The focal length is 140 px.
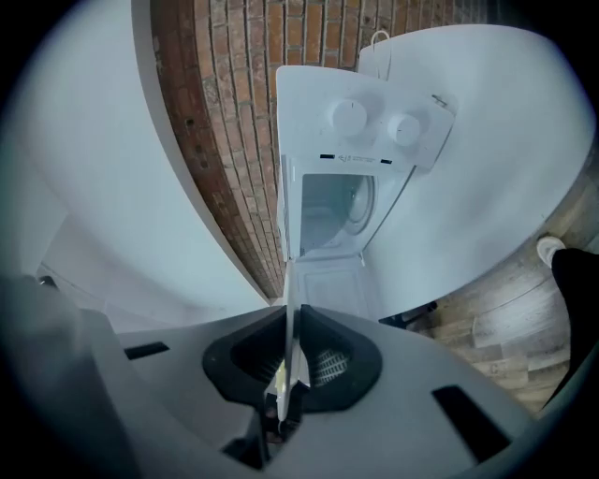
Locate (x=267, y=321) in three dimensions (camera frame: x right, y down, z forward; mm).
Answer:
(-20, 52, 80)

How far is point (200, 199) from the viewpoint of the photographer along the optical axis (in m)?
0.613

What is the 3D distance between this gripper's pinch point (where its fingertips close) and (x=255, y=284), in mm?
1585

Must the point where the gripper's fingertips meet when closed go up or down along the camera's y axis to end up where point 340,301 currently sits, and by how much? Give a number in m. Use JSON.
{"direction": "down", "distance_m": 0.137}

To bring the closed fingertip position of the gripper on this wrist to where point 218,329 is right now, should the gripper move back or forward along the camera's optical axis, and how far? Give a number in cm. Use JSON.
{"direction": "back", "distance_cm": 4.6}

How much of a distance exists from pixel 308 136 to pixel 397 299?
395 mm

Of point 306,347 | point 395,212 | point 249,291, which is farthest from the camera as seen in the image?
point 249,291

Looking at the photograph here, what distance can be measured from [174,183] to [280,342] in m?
0.677

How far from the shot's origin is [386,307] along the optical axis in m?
0.342

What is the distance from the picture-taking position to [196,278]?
1.194 meters

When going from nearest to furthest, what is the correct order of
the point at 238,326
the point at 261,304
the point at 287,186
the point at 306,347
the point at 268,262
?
the point at 238,326
the point at 306,347
the point at 287,186
the point at 268,262
the point at 261,304

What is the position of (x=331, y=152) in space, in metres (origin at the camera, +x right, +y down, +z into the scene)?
(0.041, -0.107, 0.160)

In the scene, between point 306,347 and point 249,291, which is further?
point 249,291

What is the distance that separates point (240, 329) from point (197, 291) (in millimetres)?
2046

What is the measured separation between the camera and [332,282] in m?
0.421

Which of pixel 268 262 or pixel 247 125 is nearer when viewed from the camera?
pixel 247 125

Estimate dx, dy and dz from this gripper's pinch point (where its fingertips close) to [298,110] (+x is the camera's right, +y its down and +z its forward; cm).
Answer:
(0.6, -18.7, 1.3)

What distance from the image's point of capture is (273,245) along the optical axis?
109.1 cm

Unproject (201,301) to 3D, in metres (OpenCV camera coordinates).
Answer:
(-1.637, 1.069, 1.988)

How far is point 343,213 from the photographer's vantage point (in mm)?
510

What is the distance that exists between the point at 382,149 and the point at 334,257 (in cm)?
35.2

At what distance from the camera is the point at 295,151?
0.519ft

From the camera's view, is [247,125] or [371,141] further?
[247,125]

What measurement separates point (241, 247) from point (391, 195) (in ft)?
3.460

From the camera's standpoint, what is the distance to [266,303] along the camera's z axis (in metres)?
2.137

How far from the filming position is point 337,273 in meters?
0.433

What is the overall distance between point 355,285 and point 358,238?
0.150m
